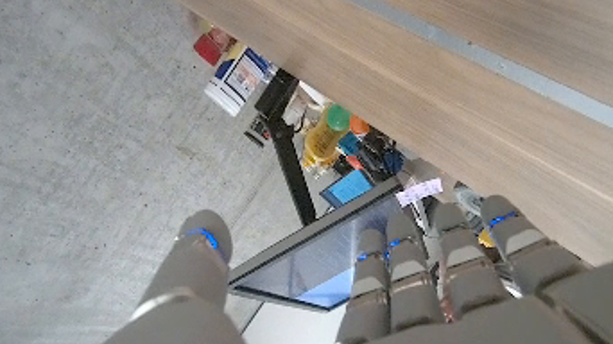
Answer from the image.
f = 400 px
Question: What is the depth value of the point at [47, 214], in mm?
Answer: 1105 mm

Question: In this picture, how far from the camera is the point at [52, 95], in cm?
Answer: 99 cm

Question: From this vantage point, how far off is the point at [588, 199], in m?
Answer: 0.32 m

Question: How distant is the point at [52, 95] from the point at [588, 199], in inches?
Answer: 43 in

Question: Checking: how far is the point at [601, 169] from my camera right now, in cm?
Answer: 28 cm

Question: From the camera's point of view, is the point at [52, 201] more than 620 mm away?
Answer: yes

